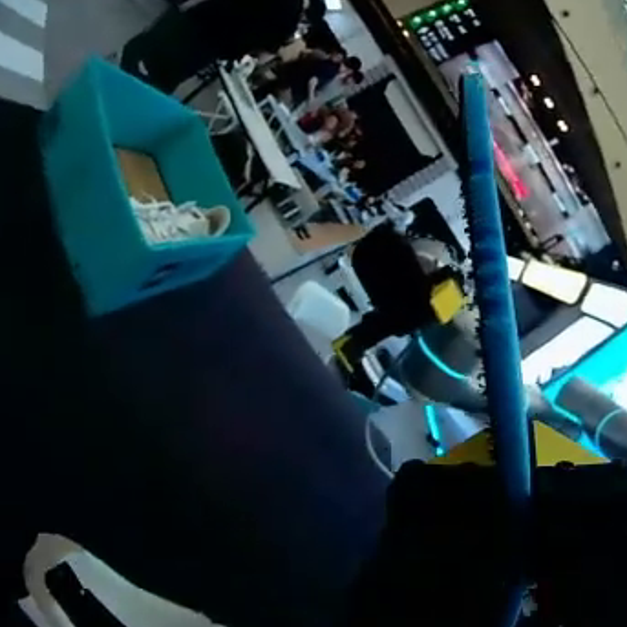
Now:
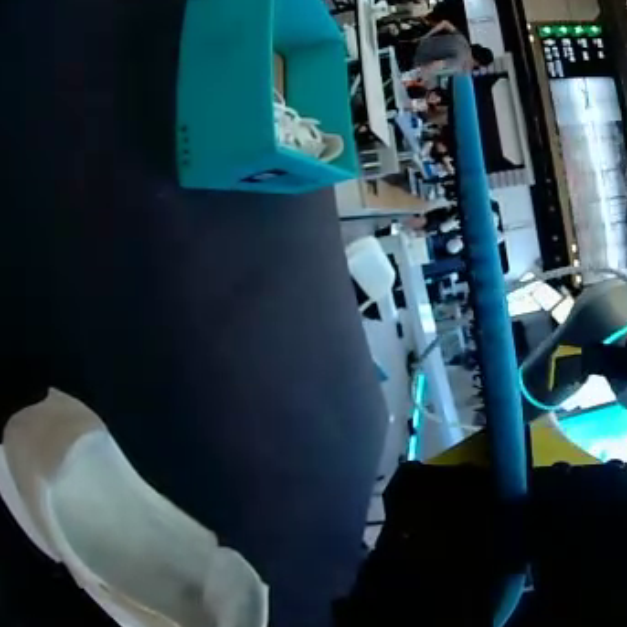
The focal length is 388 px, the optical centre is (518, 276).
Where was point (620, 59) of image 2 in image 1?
[496, 20]
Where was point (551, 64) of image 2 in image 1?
[432, 50]
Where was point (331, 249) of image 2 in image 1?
[273, 311]
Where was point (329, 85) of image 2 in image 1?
[200, 163]
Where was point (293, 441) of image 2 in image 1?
[292, 506]
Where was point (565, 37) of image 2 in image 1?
[437, 19]
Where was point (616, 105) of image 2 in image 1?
[509, 64]
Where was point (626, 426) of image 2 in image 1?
[622, 364]
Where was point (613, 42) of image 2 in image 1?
[483, 7]
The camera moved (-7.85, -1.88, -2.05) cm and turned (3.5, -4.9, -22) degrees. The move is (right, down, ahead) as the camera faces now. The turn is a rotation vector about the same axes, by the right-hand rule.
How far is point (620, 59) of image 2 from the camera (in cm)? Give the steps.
Match in image 1: (496, 20)
Lens distortion: too large to triangulate
Depth by eye ≈ 641.5 cm
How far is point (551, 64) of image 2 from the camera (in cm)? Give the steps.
Match in image 1: (432, 50)
Lens distortion: too large to triangulate
Depth by eye ≈ 670.3 cm
